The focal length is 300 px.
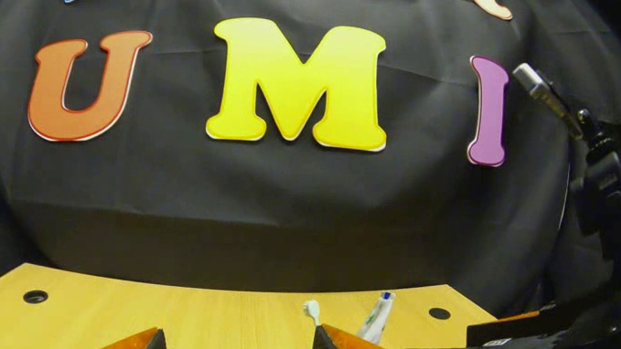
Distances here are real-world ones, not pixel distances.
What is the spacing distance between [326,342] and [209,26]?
632 mm

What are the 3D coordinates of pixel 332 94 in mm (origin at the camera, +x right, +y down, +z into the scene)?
(49, -180, 564)

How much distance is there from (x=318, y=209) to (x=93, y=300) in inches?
18.95

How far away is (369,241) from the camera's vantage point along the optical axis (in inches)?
24.46

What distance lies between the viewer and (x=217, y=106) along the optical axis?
0.53m

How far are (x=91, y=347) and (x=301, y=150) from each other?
529 mm

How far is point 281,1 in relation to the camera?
0.55m

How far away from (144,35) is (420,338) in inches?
34.38

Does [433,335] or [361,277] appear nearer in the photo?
[433,335]

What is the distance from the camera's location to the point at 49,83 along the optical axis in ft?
1.38

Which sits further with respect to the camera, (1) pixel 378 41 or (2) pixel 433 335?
(1) pixel 378 41

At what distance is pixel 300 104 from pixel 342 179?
184mm

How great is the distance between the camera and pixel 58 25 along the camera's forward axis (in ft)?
1.35

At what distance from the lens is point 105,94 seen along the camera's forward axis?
0.47 metres

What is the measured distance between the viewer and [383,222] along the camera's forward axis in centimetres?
61.3

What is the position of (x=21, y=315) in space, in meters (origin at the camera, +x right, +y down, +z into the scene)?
(-0.454, 0.245, 0.238)

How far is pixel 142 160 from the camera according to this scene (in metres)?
0.49

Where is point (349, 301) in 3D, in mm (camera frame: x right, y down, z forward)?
(99, 313, 590)

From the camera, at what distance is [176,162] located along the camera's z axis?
20.00 inches

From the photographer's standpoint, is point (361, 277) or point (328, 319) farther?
point (361, 277)

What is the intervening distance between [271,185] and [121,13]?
22.18 inches
